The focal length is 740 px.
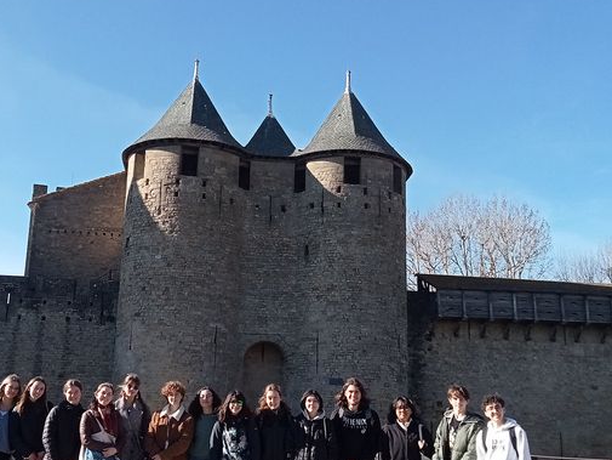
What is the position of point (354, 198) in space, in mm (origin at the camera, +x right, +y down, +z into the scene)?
(1236, -808, 19080)

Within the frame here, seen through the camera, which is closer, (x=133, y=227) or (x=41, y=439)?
(x=41, y=439)

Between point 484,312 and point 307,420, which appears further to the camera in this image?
point 484,312

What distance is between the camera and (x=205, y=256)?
712 inches

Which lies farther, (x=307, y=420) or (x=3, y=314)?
(x=3, y=314)

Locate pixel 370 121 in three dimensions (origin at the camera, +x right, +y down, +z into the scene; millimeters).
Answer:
(1783, -3016, 20789)

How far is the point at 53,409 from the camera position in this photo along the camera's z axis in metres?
6.84

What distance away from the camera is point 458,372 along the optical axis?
67.8ft

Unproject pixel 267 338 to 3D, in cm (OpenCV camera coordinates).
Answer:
(-98, 272, 1846)

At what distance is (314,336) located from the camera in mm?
18218

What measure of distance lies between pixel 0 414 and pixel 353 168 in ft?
45.0

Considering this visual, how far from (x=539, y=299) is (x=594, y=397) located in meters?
3.14

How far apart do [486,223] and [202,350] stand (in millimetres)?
18722

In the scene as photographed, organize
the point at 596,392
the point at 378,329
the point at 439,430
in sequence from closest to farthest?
the point at 439,430 < the point at 378,329 < the point at 596,392

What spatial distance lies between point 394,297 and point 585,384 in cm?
685

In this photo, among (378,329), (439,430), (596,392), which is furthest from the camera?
(596,392)

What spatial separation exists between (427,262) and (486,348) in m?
11.8

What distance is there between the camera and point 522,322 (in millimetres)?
21316

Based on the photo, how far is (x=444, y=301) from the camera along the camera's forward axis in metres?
20.7

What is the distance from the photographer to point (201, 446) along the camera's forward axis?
7.14 m

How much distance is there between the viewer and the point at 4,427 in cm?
697

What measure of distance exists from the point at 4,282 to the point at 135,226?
13.6 ft

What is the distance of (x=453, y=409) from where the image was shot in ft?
22.4
